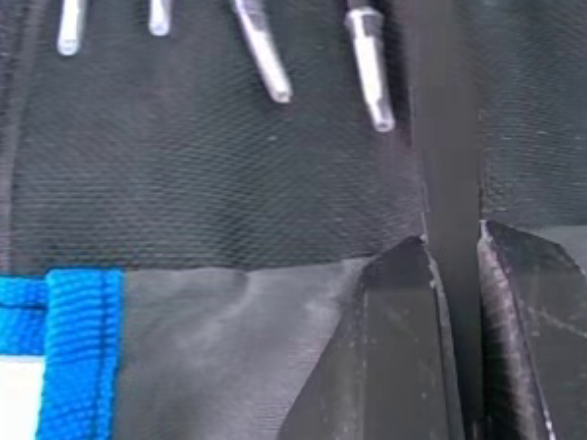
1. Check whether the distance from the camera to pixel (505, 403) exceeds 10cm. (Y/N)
N
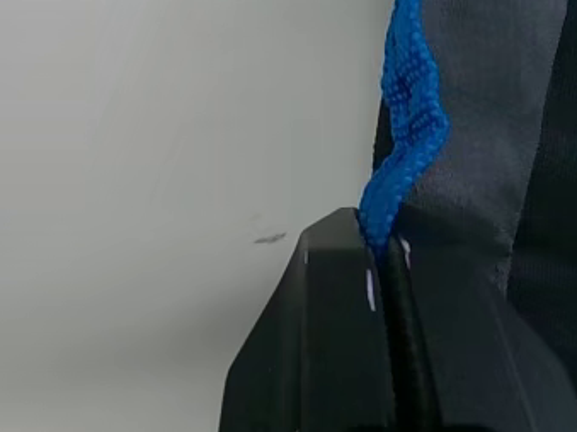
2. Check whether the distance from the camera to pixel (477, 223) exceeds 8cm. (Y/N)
Y
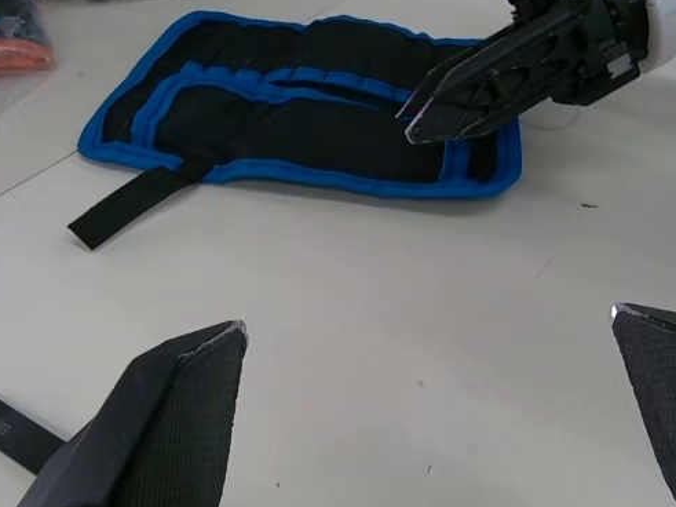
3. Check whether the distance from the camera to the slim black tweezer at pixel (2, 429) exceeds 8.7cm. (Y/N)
Y
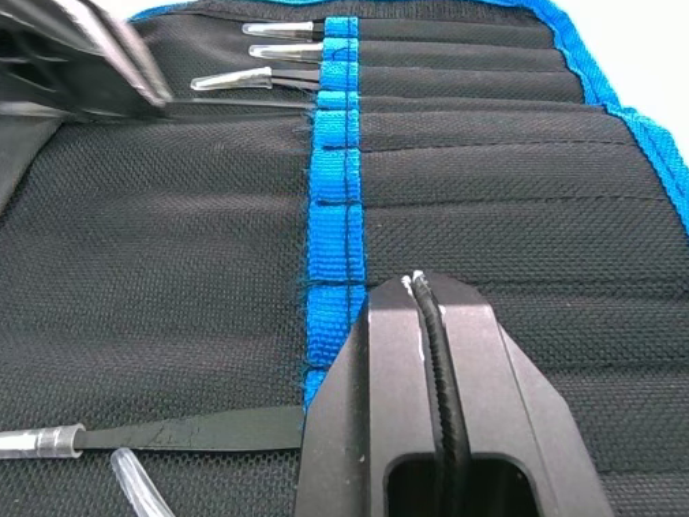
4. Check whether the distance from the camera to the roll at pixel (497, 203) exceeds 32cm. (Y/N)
N
